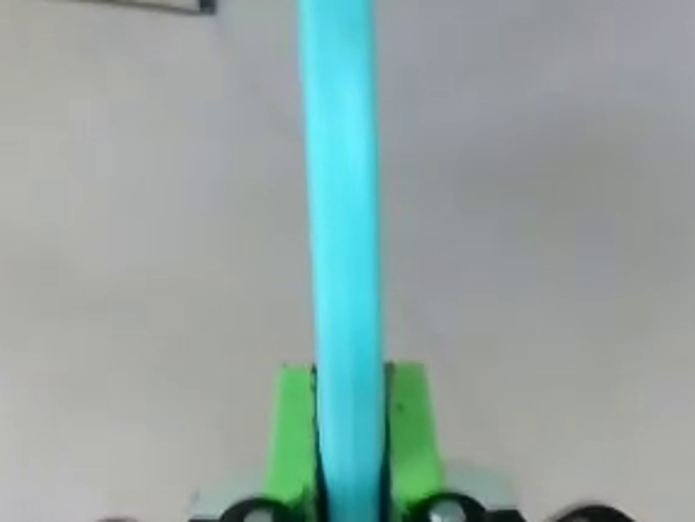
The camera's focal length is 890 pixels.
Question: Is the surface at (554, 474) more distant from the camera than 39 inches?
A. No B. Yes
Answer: A. No

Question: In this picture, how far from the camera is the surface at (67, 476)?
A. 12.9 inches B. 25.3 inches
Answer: B. 25.3 inches

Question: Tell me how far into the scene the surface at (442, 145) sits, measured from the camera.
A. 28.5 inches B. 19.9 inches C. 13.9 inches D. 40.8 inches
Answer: B. 19.9 inches

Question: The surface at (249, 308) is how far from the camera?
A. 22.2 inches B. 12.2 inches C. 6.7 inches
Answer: A. 22.2 inches

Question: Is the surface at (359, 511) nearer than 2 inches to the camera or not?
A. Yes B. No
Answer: B. No

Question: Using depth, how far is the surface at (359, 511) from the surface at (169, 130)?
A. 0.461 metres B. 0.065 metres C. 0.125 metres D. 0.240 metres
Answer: A. 0.461 metres

